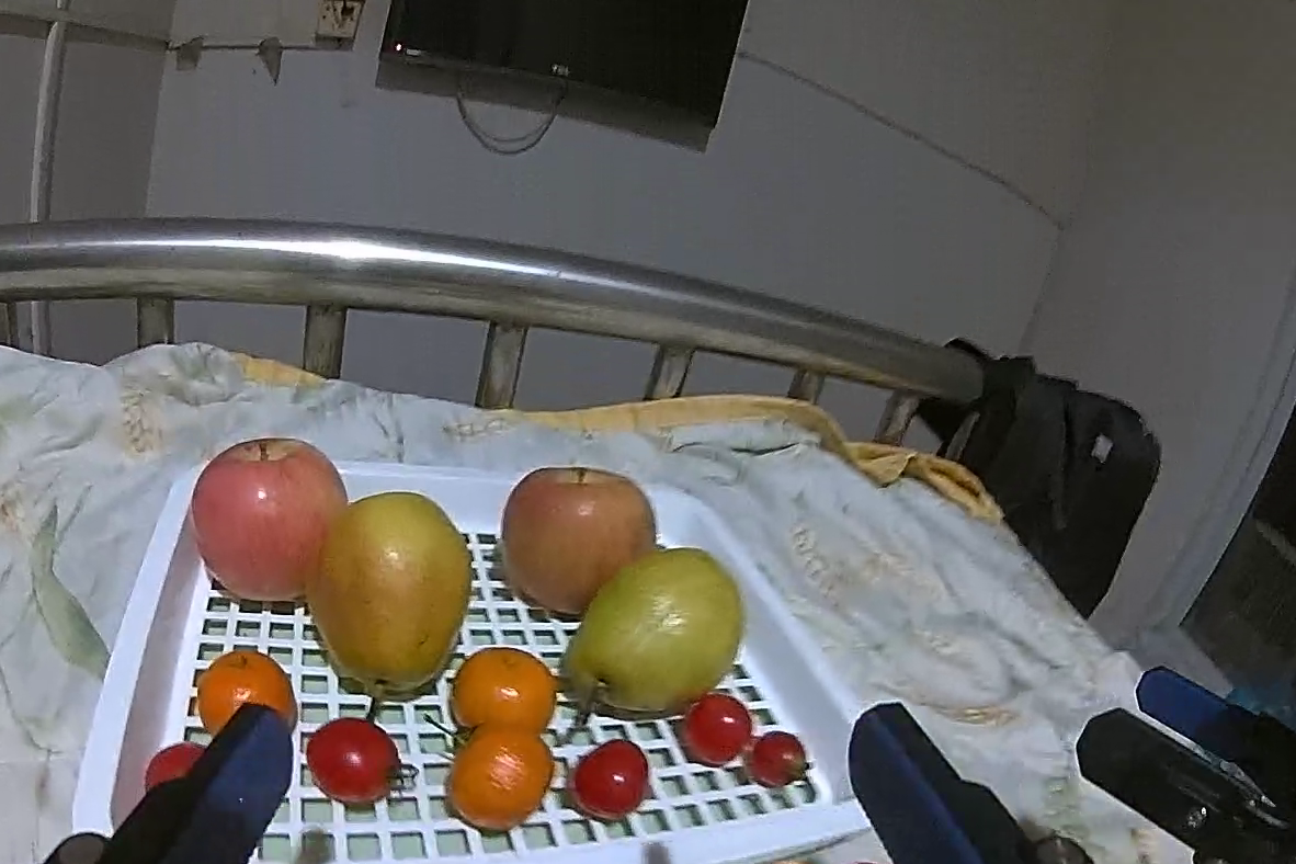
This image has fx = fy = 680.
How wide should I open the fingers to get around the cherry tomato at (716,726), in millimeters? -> 31 mm.
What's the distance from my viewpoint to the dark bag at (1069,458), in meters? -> 0.683 m.
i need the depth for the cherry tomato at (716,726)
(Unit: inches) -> 10.4 in.
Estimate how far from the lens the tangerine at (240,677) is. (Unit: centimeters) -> 21.5 cm.
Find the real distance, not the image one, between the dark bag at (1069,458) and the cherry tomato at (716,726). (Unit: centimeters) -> 72.9 cm.
